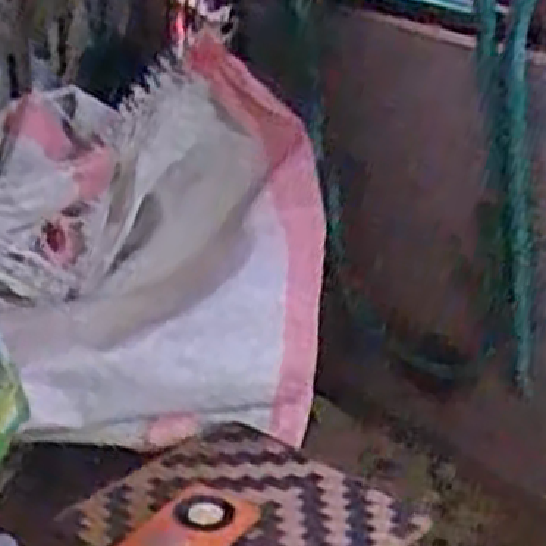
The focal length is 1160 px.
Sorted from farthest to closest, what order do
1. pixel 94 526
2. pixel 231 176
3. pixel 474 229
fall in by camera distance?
pixel 474 229, pixel 231 176, pixel 94 526

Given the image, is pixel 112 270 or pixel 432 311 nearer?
pixel 112 270

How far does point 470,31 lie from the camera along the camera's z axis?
1.126 meters

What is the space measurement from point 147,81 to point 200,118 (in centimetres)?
7.3

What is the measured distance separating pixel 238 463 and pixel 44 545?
18.9cm

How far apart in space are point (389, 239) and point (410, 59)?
0.281 m

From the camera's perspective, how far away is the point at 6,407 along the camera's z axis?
890mm

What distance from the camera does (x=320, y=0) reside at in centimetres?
130.5

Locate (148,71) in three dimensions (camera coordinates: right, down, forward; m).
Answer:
(-0.127, -0.204, 1.203)

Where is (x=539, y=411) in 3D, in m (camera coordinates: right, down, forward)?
(0.320, 0.169, 1.439)

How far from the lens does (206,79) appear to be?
3.865 feet

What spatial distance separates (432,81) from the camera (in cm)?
123.1

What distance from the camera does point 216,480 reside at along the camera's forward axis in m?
0.993

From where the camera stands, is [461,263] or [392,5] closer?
[392,5]

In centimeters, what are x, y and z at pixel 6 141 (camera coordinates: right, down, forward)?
(-25.1, -12.4, 109.2)

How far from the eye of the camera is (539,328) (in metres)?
1.366

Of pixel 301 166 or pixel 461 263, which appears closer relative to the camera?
pixel 301 166

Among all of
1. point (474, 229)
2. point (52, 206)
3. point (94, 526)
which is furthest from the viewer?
point (474, 229)

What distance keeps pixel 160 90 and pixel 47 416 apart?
0.374m

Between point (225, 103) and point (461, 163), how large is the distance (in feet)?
0.897

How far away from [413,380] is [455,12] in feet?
1.810

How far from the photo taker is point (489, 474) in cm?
153.5

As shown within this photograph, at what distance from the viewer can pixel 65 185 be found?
1068mm
